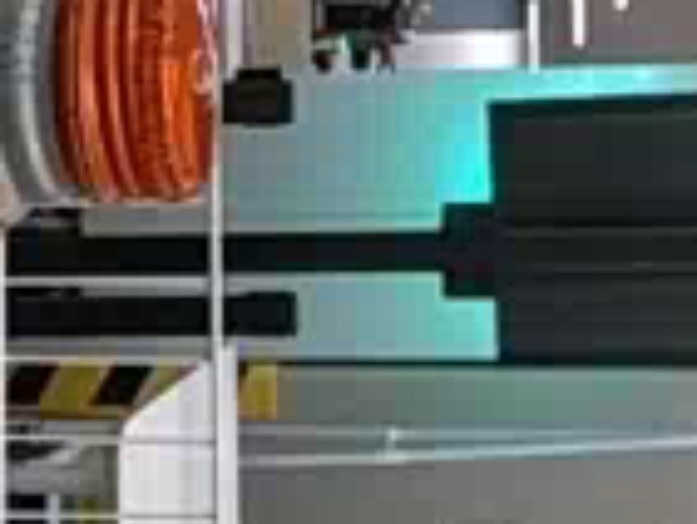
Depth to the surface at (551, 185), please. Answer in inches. Looks like 51.1 inches.
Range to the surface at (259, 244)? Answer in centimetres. I'd say 123.3 centimetres.
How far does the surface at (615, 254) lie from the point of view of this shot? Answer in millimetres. I'd say 1254 millimetres.
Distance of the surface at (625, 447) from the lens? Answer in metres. About 1.827 metres from the camera.
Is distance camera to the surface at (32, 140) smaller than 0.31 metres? yes
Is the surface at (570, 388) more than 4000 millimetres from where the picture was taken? no
